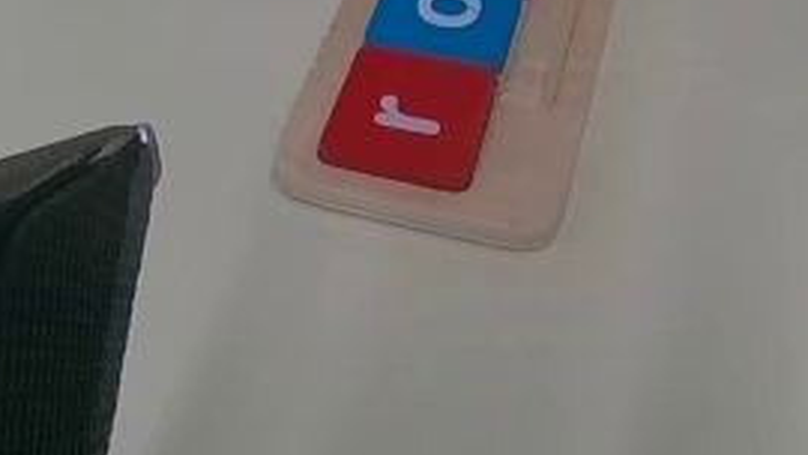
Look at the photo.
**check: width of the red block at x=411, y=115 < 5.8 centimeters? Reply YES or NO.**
YES

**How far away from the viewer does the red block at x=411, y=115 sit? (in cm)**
22.2 centimeters

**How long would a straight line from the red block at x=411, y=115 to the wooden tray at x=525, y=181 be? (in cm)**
2.4 centimeters

